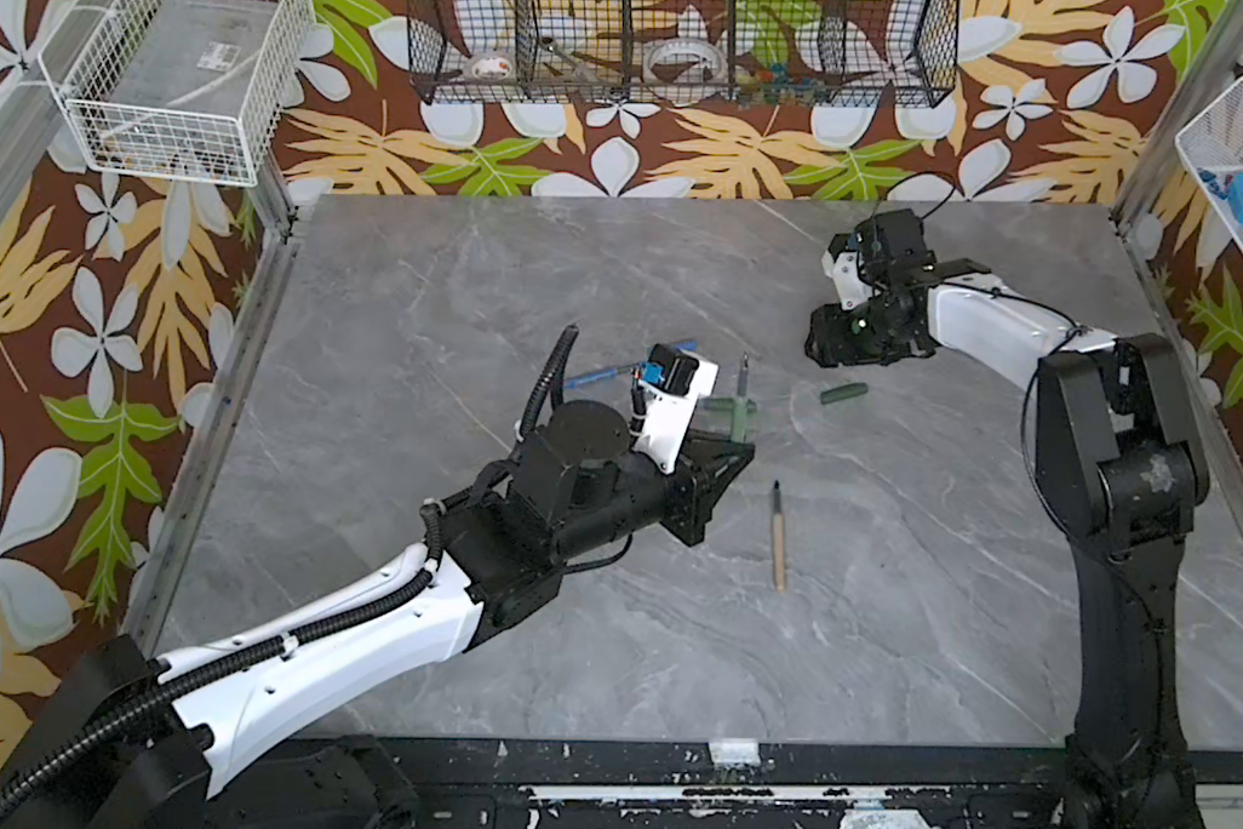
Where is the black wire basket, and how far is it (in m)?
(528, 4), 0.986 m
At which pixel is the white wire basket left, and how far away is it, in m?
(181, 61), 0.874 m
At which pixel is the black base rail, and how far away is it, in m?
(505, 816), 0.772 m
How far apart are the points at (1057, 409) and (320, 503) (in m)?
0.748
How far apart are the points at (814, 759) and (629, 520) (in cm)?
34.7
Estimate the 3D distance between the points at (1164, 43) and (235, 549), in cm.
120.3
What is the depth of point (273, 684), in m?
0.462
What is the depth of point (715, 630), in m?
0.875
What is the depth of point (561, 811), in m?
0.778
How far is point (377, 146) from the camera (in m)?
1.188
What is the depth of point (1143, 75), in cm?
109.2
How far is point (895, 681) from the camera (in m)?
0.845
